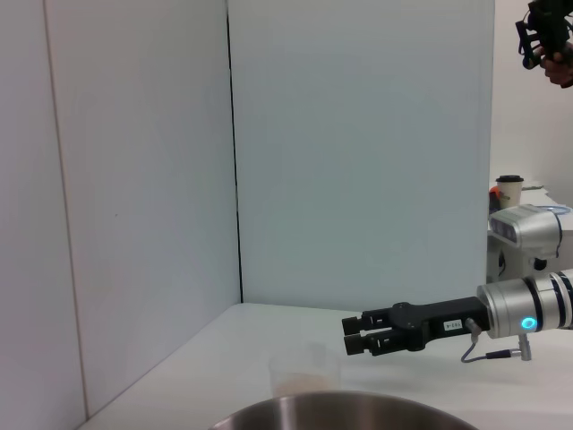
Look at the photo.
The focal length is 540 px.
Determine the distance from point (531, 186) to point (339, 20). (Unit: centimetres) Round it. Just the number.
189
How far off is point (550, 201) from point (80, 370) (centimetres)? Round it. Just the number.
195
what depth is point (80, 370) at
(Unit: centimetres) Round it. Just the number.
57
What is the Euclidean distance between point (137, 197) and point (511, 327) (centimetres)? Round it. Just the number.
44
